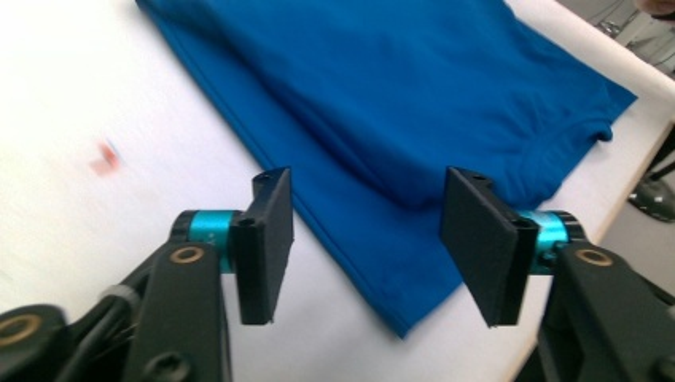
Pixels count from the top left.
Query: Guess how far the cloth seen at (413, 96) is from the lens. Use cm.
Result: I'd say 20.4 centimetres.
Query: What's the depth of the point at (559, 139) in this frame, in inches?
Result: About 9.2 inches from the camera.
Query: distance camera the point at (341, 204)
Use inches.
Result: The camera is 5.7 inches from the point at (341, 204).
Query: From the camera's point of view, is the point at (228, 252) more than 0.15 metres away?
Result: No.
